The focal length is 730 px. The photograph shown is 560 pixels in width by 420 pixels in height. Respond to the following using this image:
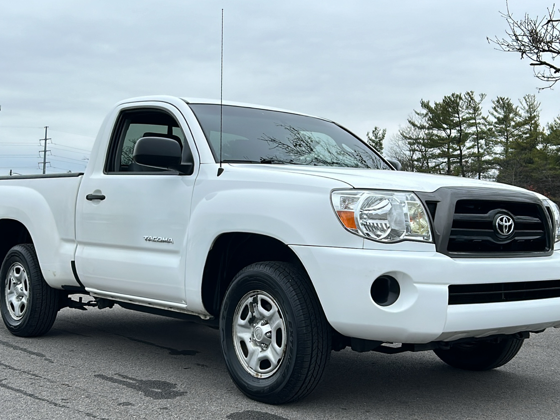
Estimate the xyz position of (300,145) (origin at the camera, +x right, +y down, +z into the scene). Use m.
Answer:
(0.15, -0.47, 5.37)

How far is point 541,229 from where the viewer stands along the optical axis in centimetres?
442

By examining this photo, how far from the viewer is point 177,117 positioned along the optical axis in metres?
5.30

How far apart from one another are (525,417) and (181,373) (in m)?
2.29

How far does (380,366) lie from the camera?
5548 mm

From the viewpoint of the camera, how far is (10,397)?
170 inches

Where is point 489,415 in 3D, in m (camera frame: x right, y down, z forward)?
(1.19, 1.17, 4.14)

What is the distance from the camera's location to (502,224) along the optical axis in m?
4.13

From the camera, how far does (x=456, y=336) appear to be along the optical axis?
154 inches

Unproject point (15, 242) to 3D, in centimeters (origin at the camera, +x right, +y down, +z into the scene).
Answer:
(-255, 31, 701)

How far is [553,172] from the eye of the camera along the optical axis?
5921 cm

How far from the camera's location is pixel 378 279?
387cm

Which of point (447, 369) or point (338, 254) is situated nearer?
point (338, 254)

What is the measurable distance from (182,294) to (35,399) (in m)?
1.10

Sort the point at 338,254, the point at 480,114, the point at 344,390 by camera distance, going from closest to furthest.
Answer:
1. the point at 338,254
2. the point at 344,390
3. the point at 480,114

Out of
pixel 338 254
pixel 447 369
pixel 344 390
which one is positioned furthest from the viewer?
pixel 447 369

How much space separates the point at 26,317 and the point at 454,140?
197 feet

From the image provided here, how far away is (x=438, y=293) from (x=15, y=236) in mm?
4634

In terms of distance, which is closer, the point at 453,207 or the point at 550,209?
the point at 453,207

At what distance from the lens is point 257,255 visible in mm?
4787

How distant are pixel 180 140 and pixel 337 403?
2.29m

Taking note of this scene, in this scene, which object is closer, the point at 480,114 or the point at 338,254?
the point at 338,254

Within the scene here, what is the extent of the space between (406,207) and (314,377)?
107 centimetres
